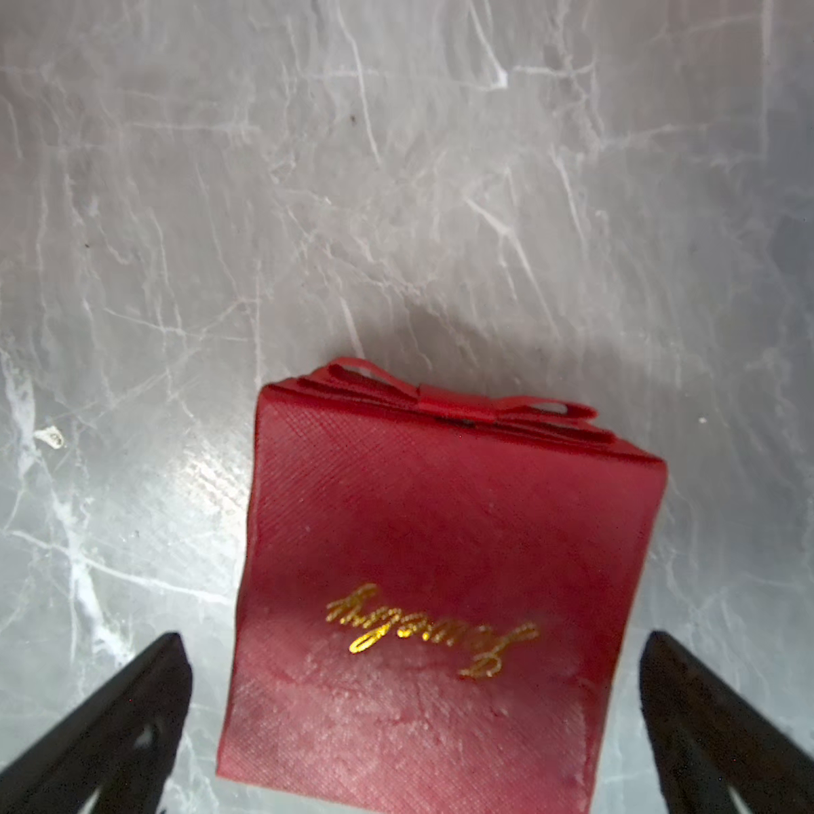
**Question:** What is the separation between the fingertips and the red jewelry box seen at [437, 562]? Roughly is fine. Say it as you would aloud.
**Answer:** Two centimetres.

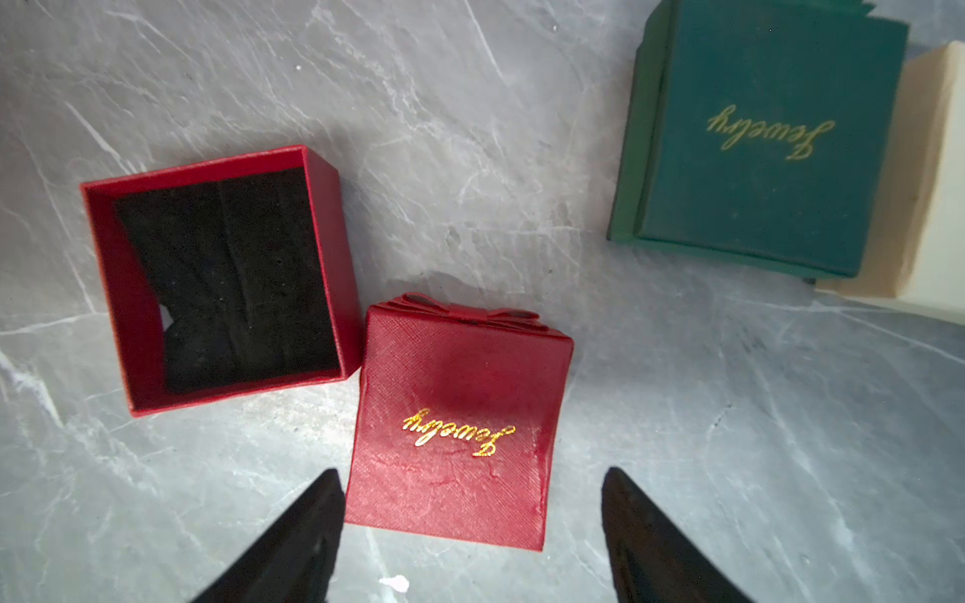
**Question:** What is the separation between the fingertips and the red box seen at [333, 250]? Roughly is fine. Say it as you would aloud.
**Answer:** Ten centimetres.

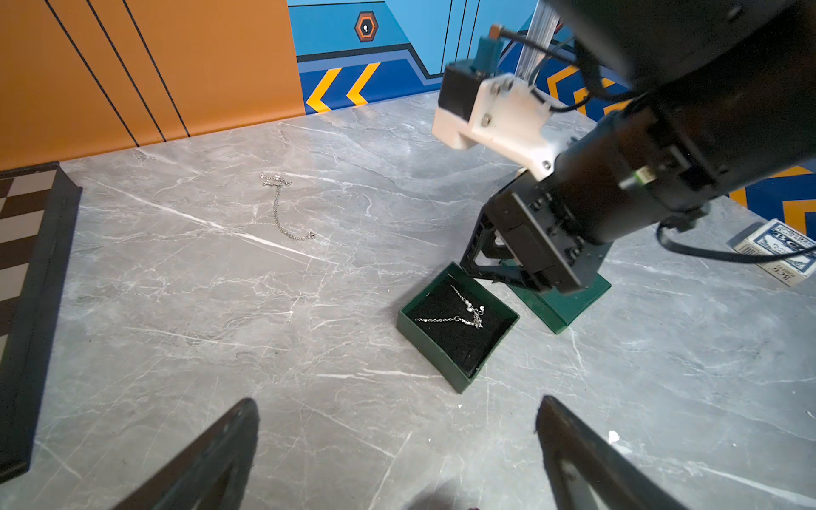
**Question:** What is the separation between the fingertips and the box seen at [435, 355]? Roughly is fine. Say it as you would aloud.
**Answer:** Sixteen centimetres.

